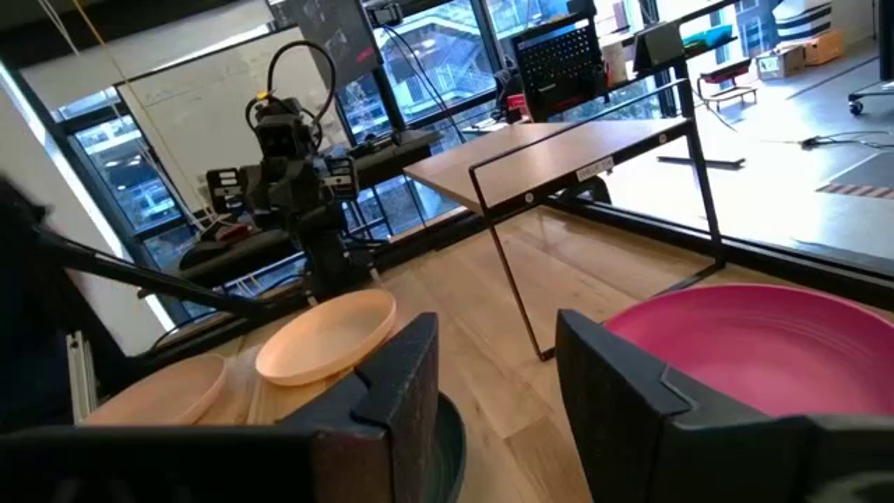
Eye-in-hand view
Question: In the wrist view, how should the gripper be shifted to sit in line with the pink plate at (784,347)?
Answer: Go 8.3 inches to the right and 4.4 inches down.

